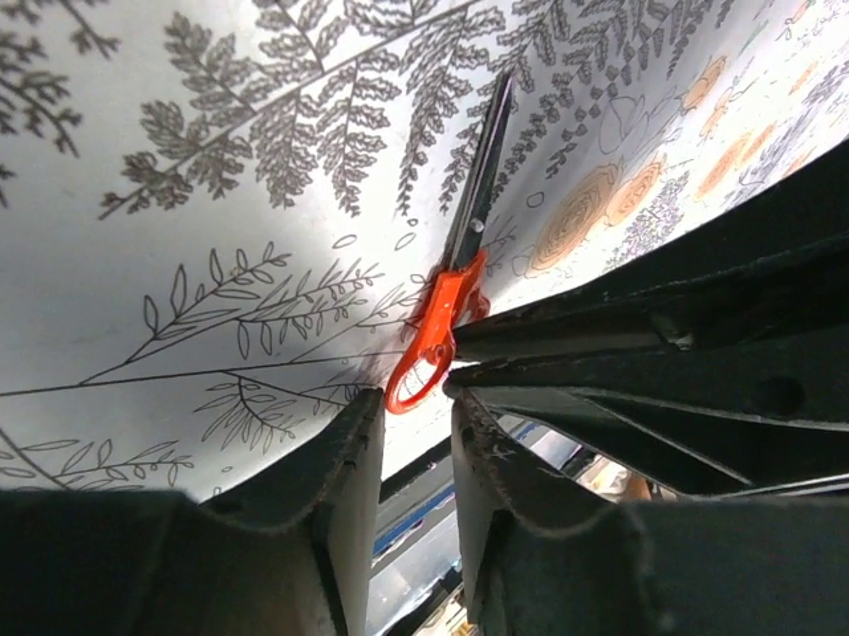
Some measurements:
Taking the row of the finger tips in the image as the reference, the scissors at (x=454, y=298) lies above it.
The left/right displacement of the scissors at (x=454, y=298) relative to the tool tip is 1.0 cm to the right.
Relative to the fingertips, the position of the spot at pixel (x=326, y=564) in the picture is lower.
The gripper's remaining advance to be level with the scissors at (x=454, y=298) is 1.0 cm.
